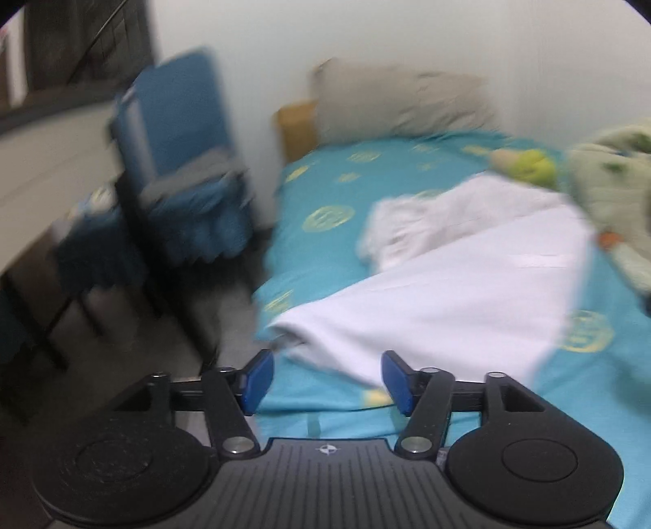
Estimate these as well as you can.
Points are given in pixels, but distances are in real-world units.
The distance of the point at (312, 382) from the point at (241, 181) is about 31.7 inches.
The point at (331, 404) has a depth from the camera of 9.0 inches.
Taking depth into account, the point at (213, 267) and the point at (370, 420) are 45.0 inches apart.
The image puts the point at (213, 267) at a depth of 48.0 inches.
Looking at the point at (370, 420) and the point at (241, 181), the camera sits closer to the point at (370, 420).
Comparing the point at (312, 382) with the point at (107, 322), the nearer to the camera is the point at (312, 382).
